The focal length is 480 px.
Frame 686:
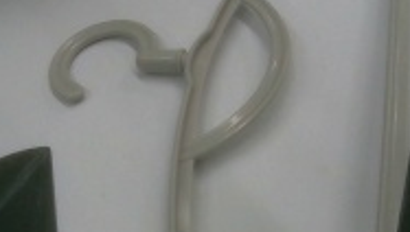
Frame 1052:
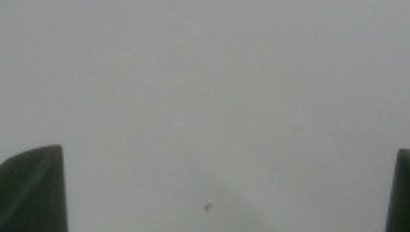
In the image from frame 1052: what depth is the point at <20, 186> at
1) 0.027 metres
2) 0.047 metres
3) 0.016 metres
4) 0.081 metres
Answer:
4
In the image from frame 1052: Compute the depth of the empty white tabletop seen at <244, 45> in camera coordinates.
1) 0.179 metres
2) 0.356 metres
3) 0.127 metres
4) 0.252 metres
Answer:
4
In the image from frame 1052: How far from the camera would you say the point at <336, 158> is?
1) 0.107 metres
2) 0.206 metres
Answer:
2
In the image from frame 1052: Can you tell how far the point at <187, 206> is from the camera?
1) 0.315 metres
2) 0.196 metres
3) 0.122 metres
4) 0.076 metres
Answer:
2
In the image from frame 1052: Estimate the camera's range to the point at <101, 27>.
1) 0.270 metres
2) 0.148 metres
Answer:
1
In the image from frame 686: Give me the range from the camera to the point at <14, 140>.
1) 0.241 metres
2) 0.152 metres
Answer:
1
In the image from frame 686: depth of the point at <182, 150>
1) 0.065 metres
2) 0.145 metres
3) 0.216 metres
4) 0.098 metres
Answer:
3
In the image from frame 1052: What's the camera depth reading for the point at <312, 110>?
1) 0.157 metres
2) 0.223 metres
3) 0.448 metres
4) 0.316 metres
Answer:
2
